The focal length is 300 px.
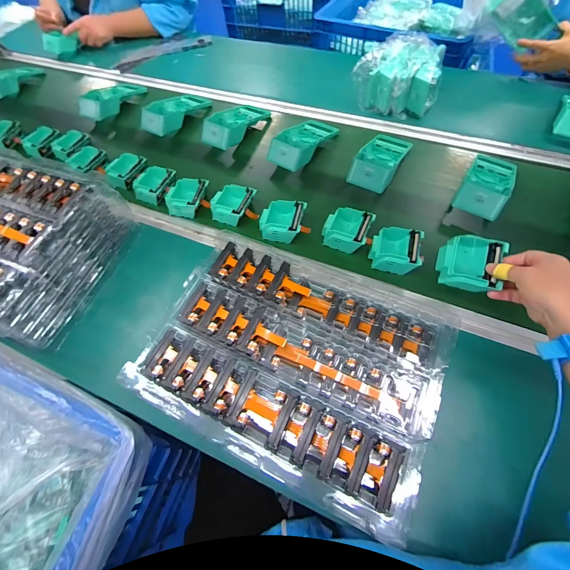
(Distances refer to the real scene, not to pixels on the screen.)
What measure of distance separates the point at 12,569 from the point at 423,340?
0.650m

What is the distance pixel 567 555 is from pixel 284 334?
335 mm

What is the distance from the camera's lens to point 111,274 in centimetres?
54.5

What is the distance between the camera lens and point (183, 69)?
1.001 metres

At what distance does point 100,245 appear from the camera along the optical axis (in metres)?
0.524

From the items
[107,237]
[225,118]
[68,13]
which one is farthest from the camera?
[68,13]

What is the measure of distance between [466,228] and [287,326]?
0.418 meters

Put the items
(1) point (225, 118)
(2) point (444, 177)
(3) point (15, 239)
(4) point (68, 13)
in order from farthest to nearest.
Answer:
(4) point (68, 13)
(1) point (225, 118)
(2) point (444, 177)
(3) point (15, 239)

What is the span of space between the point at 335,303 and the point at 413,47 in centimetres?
74.1

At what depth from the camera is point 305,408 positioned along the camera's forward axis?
0.363 meters

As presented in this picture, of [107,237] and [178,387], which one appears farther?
[107,237]

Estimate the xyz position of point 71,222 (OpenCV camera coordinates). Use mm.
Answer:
(-332, -97, 462)

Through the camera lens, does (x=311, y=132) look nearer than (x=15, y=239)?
No

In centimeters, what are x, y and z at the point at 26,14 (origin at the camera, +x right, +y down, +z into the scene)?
(-111.0, -116.1, 127.7)

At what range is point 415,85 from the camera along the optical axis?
69.6 centimetres

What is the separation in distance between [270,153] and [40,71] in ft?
2.961

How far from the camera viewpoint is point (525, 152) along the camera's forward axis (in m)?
0.668

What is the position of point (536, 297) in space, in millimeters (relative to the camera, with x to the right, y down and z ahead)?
(303, 15, 358)

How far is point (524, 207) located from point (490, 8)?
1.932 feet

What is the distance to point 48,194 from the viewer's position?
0.477 m

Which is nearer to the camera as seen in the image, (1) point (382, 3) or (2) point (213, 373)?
(2) point (213, 373)

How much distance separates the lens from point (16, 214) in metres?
0.462

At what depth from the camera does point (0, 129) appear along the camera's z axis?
763 mm
